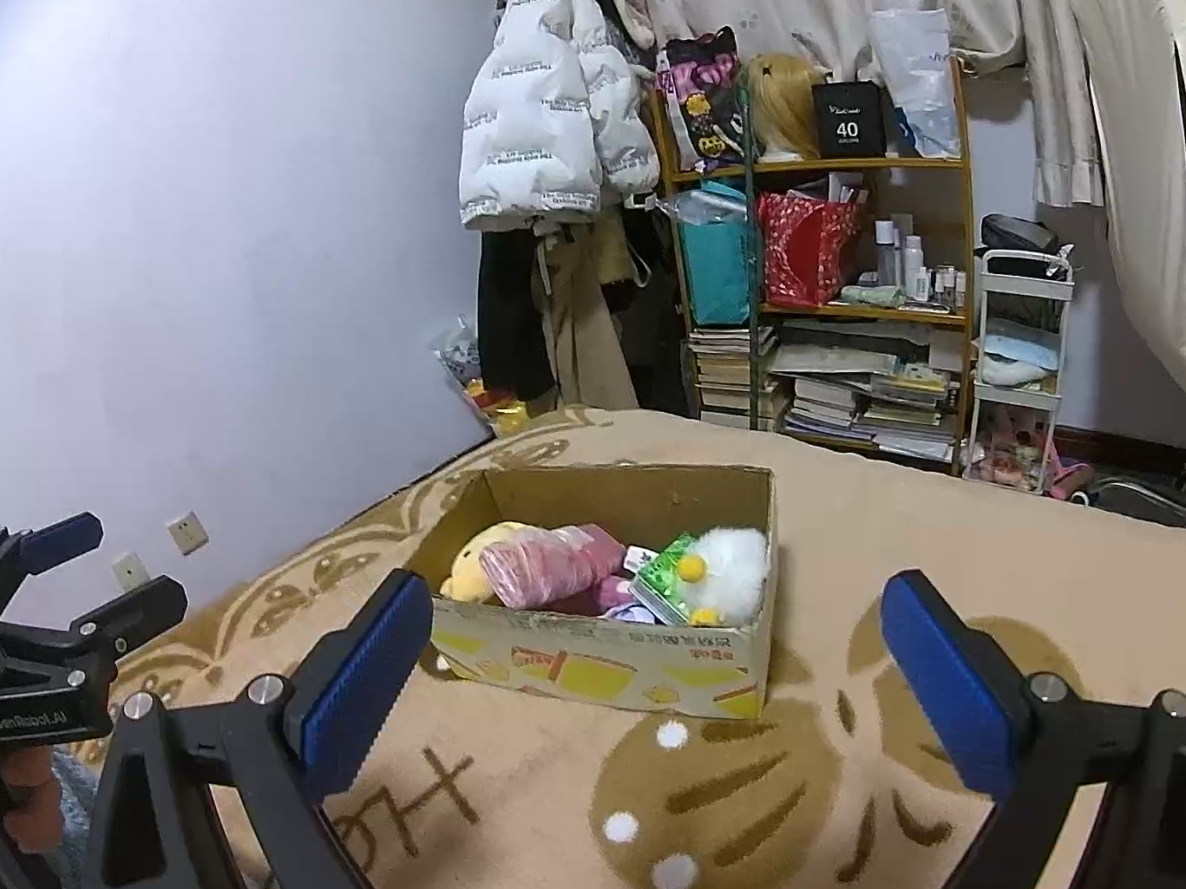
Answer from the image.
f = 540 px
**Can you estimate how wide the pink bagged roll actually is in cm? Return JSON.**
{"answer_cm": 4.6}

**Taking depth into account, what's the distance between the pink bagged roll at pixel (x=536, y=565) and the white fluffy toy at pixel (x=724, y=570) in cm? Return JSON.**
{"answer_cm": 11.5}

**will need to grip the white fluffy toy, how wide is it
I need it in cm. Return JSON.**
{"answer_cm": 4.9}

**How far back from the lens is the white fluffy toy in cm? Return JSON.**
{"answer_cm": 28.1}

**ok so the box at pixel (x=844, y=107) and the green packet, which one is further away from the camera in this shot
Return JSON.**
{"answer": "box"}

